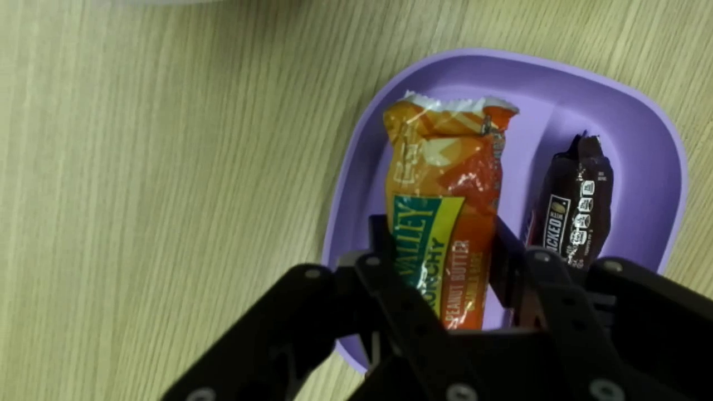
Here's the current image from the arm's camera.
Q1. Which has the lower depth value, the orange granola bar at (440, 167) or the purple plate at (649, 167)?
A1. orange granola bar

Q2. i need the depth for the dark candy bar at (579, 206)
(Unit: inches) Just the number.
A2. 8.0

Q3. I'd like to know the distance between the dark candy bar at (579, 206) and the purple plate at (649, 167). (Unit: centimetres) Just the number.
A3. 5.8

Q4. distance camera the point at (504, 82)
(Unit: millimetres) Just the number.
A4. 213

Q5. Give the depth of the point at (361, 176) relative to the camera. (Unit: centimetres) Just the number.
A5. 21.6

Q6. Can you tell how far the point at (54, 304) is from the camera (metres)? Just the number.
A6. 0.223

